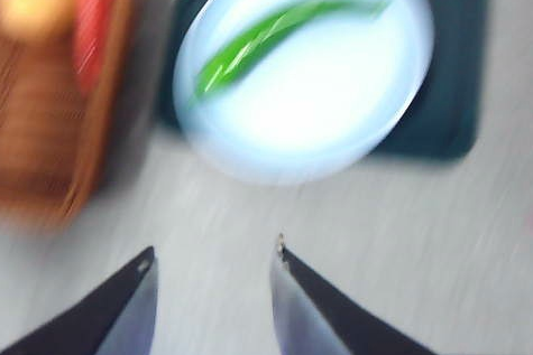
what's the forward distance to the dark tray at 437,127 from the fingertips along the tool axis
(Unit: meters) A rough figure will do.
0.25
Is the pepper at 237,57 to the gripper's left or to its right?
right
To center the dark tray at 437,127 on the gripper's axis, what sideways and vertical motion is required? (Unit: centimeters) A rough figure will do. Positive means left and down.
-16, 4
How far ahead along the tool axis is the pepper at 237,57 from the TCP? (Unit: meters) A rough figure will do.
0.32
